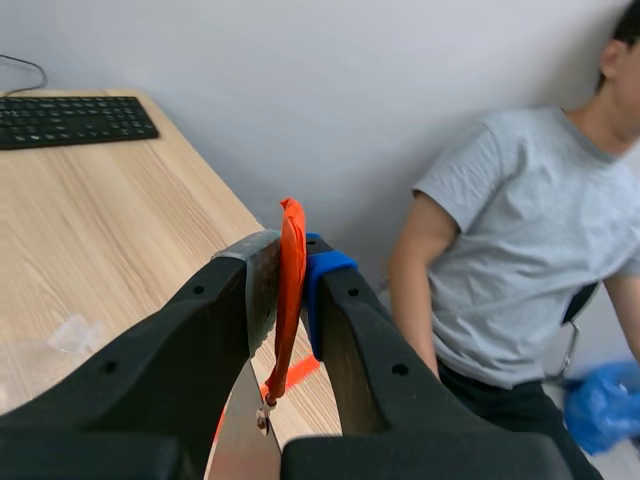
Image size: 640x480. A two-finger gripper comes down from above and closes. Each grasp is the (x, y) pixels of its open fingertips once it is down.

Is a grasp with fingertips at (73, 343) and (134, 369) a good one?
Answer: No

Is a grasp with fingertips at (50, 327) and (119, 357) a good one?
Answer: Yes

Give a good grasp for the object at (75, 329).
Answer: [[50, 333], [115, 353]]

